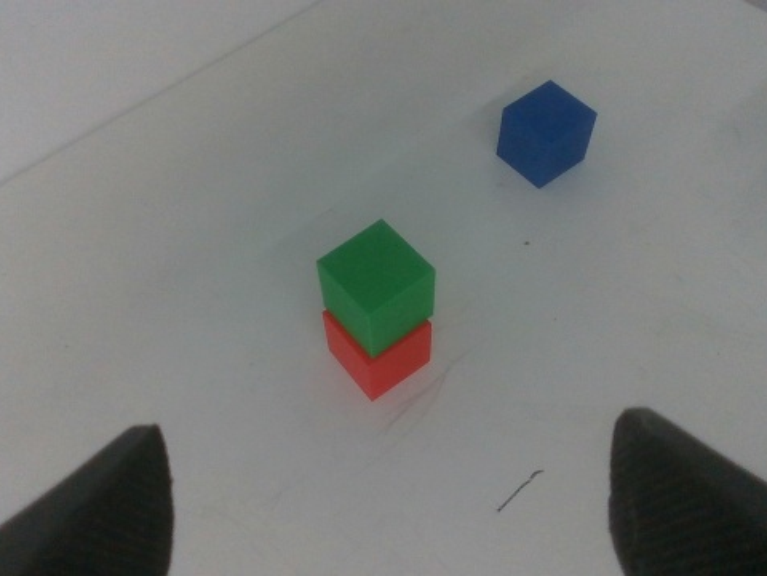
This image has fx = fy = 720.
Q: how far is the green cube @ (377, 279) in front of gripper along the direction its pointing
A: about 0.276 meters
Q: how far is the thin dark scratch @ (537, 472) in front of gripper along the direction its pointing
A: about 0.275 meters
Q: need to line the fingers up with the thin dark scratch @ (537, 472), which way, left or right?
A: right
